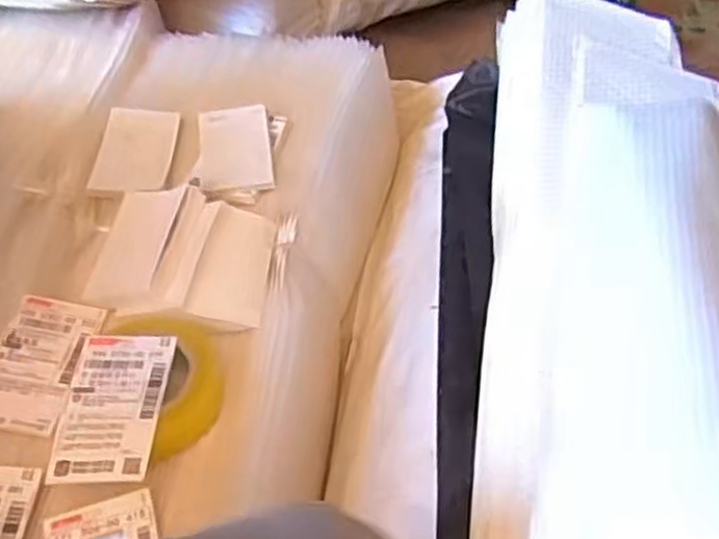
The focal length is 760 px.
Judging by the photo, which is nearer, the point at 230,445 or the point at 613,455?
the point at 613,455

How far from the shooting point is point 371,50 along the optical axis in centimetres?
94.1

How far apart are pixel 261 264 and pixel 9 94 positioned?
383mm

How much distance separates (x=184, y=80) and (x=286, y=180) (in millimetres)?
208

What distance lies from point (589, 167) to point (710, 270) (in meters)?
0.155

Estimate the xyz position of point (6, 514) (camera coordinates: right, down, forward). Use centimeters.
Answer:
(-25.7, 17.9, 56.9)

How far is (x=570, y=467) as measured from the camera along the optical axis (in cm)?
51.1

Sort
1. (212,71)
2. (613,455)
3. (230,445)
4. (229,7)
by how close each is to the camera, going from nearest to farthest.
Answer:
1. (613,455)
2. (230,445)
3. (212,71)
4. (229,7)

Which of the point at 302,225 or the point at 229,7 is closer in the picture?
the point at 302,225

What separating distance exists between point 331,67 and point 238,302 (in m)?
0.366

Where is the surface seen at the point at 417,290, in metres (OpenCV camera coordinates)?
(0.058, 0.021, 0.751)

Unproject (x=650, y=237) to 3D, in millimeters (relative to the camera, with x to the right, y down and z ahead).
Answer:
(228, -25, 586)

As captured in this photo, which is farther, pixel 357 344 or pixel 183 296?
pixel 357 344

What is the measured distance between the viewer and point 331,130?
853mm

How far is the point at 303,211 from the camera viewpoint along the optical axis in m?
0.784

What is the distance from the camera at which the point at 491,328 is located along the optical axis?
63.0 cm

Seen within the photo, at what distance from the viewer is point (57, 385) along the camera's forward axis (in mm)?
657

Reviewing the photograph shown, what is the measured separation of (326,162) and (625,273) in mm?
362

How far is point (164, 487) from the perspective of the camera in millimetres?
596

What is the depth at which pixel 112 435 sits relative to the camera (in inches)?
23.12

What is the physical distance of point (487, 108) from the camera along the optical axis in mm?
824

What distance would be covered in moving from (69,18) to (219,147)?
0.323 m

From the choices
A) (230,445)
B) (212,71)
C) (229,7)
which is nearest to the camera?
(230,445)
